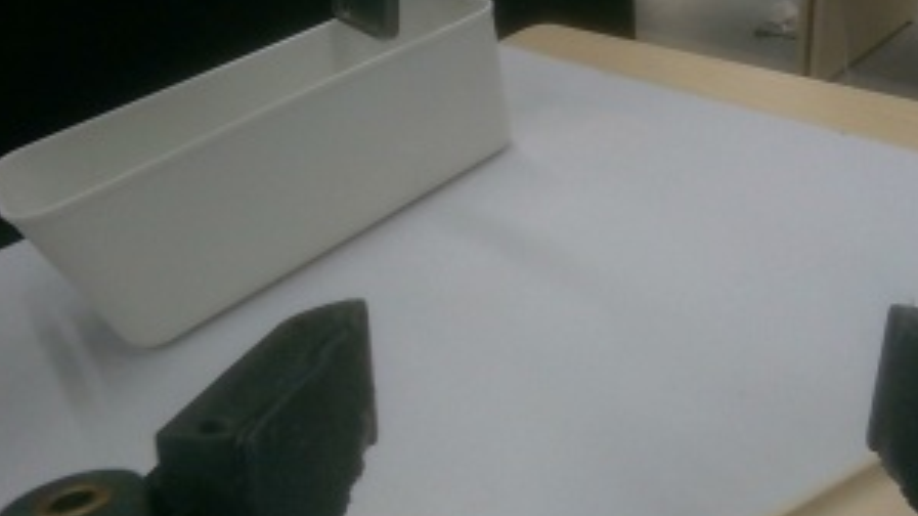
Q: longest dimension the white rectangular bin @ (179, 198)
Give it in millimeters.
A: 257 millimeters.
